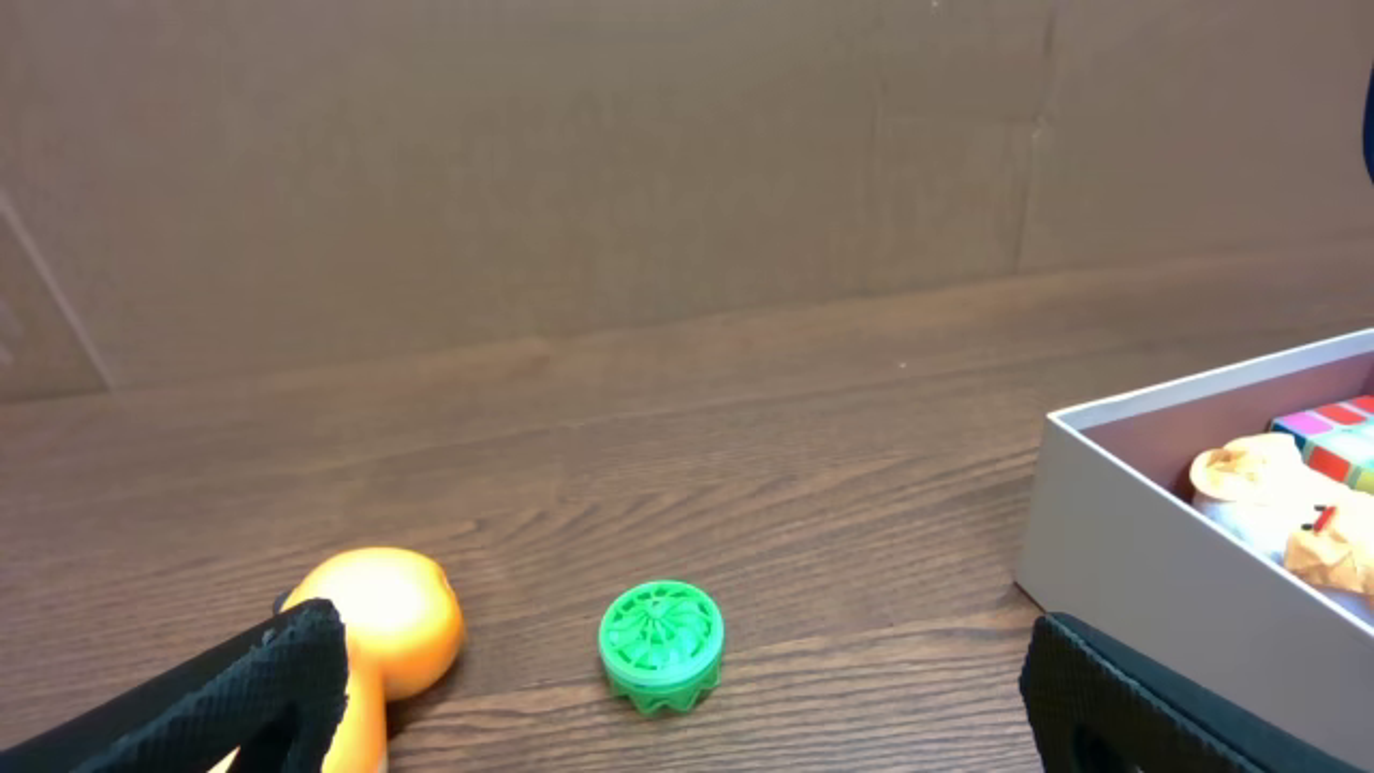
Ignore everything else; how wide is the green round cap seen at (660, 623)? No need to be exact. Answer in a sentence. Measured across, the green round cap seen at (660, 623) comes to 5 cm.
What's the depth of the colour cube seen at (1334, 428) in this frame? No need to be exact. Answer in a sentence. The z-distance from the camera to the colour cube seen at (1334, 428) is 30 cm.
